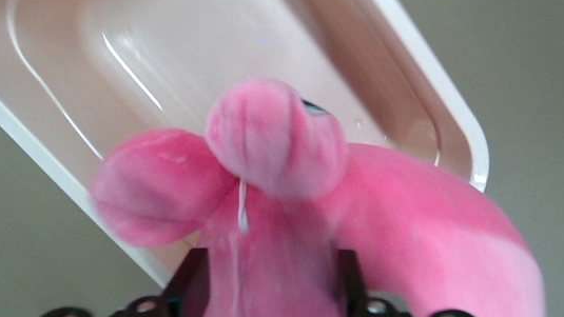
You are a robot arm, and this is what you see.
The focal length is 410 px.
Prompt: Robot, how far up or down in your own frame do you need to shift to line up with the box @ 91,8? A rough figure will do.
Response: About 6 in up.

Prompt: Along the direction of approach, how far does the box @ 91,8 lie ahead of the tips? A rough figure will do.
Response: Approx. 9 in.

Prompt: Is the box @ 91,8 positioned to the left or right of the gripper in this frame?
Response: Confirmed: left.

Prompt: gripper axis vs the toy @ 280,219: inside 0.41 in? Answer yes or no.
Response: No

